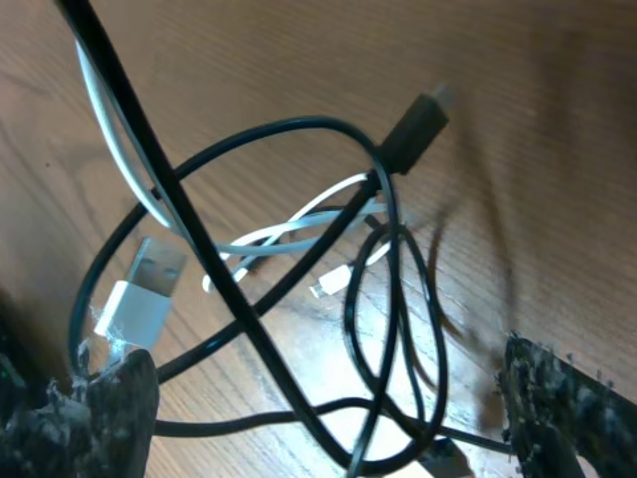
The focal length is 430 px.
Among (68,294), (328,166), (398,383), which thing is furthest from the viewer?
(68,294)

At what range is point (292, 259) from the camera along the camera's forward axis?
244 mm

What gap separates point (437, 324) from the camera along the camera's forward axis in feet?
0.671

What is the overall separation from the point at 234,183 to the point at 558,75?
180mm

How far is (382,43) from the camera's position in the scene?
0.224 meters

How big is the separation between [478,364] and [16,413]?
0.358 m

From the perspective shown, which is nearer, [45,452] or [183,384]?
[45,452]

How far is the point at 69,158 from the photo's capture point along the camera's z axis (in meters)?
0.353

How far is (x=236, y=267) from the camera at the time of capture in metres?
0.261

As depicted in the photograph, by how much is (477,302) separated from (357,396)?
3.09 inches

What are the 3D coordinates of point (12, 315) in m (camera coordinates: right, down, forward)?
(-0.277, 0.069, 0.386)

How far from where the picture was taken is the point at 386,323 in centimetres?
21.6

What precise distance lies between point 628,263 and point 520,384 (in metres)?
0.111

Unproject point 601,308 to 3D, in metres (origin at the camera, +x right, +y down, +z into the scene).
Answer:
(0.115, 0.028, 0.174)

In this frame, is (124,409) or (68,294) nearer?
(124,409)

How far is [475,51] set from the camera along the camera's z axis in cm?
20.2

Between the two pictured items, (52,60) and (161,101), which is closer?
(161,101)

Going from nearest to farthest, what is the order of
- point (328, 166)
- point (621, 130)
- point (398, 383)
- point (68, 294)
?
1. point (621, 130)
2. point (398, 383)
3. point (328, 166)
4. point (68, 294)

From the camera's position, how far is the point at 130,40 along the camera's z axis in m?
0.321

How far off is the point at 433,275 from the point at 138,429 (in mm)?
151

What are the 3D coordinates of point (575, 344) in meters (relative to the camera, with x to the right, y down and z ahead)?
(0.107, 0.044, 0.178)

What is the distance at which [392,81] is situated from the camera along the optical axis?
0.725 ft

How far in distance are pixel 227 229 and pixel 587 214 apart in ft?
0.629
